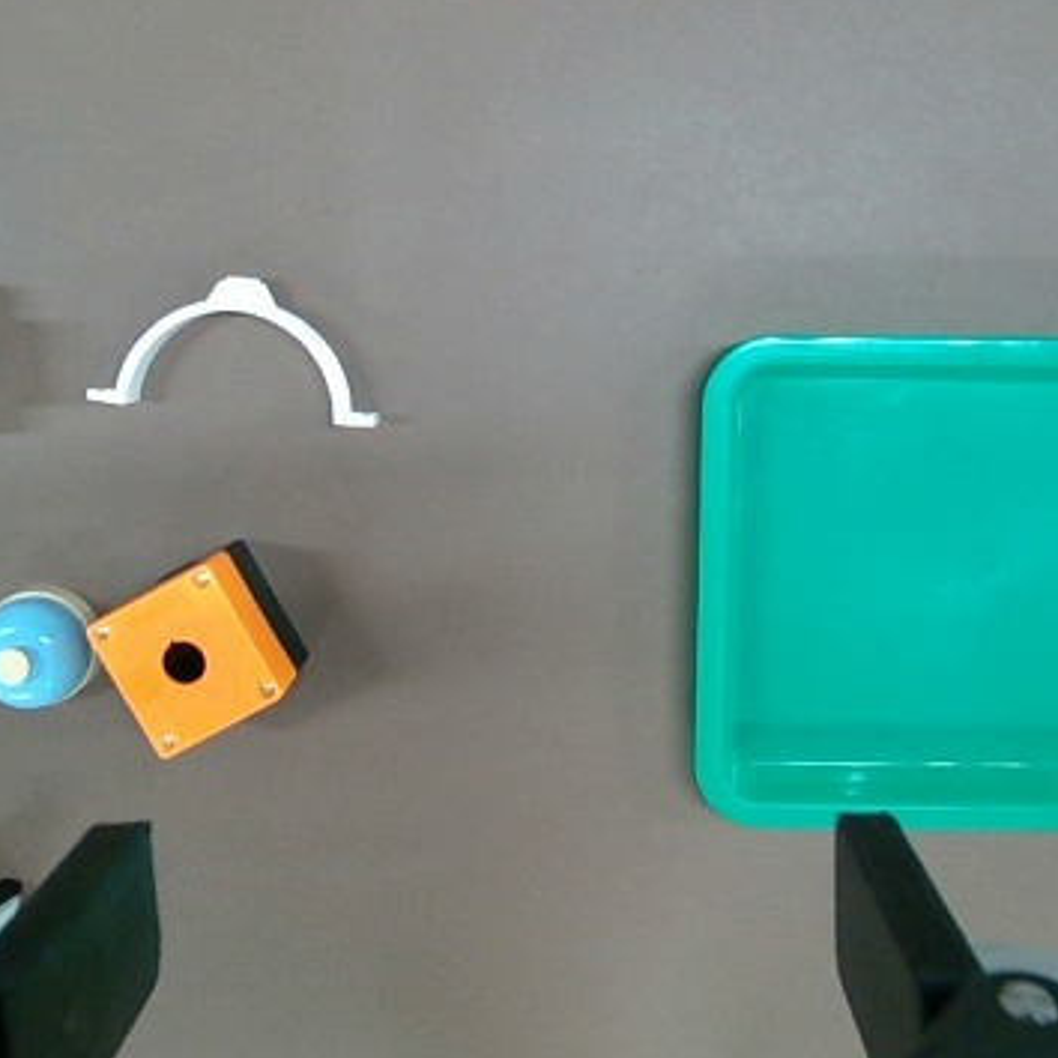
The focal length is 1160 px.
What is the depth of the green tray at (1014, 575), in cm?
62.6
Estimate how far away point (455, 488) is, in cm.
62.7
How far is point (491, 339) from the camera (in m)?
0.618
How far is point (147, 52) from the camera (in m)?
0.601
